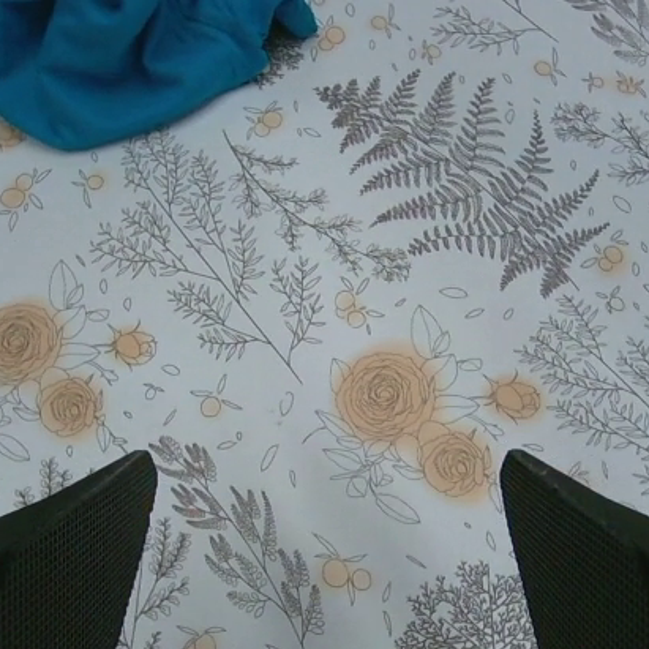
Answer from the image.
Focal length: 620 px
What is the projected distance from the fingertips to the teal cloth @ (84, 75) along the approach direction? 21.8 cm
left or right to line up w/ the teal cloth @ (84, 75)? left
